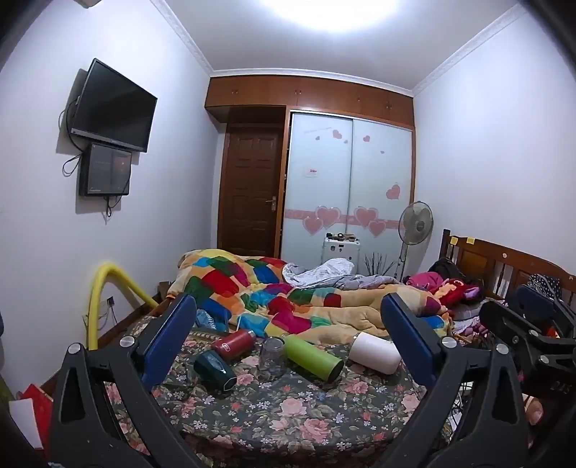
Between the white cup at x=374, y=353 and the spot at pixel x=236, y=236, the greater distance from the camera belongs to the spot at pixel x=236, y=236.
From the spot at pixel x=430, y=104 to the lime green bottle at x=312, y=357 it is 2.6 m.
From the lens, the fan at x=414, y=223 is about 1.8 m away.
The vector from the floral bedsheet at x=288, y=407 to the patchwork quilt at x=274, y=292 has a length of 0.7 m.
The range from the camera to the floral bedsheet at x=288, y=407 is 0.4 m.
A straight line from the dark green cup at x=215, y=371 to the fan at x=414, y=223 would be 2.0 m long.
